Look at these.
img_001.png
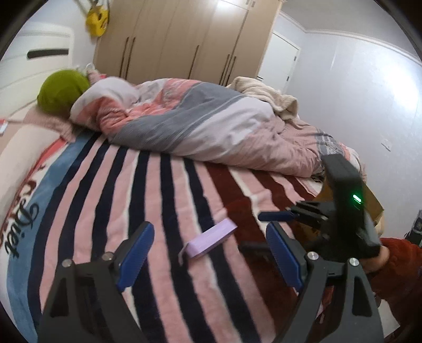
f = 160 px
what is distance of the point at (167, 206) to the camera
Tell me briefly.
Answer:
The scene depth at the point at (167, 206) is 12.7 inches.
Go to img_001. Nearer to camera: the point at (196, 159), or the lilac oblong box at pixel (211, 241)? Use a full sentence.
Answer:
Of the point at (196, 159) and the lilac oblong box at pixel (211, 241), nearest the camera position is the lilac oblong box at pixel (211, 241).
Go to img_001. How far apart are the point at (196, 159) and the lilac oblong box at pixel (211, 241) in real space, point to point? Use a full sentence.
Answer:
A string stretched from the point at (196, 159) to the lilac oblong box at pixel (211, 241) would measure 12.0 inches.
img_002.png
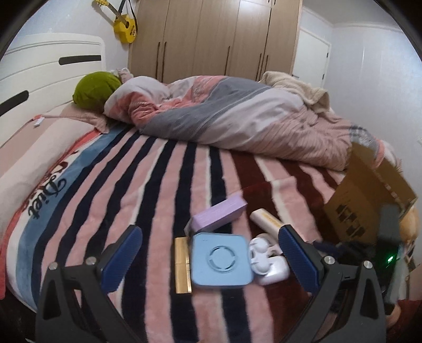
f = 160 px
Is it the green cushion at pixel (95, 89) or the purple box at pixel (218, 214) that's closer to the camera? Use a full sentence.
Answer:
Between the purple box at pixel (218, 214) and the green cushion at pixel (95, 89), the nearer to the camera turns out to be the purple box.
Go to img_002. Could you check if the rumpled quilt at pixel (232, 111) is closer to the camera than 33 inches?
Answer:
Yes
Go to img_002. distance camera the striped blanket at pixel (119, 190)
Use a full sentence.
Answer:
In camera coordinates, the striped blanket at pixel (119, 190) has a depth of 11.8 inches.
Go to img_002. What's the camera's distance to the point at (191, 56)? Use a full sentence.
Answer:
The point at (191, 56) appears at a camera distance of 60.7 inches.
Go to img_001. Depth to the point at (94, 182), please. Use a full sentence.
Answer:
Looking through the camera, the point at (94, 182) is about 12.1 inches away.
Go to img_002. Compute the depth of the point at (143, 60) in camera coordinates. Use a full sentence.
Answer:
From where the picture was taken, the point at (143, 60) is about 59.4 inches away.
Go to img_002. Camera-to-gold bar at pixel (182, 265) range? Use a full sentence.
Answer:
The depth of the gold bar at pixel (182, 265) is 7.7 inches.
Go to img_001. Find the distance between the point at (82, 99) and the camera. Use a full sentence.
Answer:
The z-distance from the camera to the point at (82, 99) is 14.1 inches.
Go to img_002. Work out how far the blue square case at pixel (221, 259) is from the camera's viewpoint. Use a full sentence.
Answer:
The blue square case at pixel (221, 259) has a depth from the camera of 7.7 inches.
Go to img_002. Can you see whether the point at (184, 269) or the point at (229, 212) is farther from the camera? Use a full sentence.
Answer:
As for the point at (184, 269) and the point at (229, 212), the farther away is the point at (229, 212).
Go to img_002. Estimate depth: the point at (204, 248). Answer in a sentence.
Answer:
The distance from the camera to the point at (204, 248) comes out to 8.1 inches.
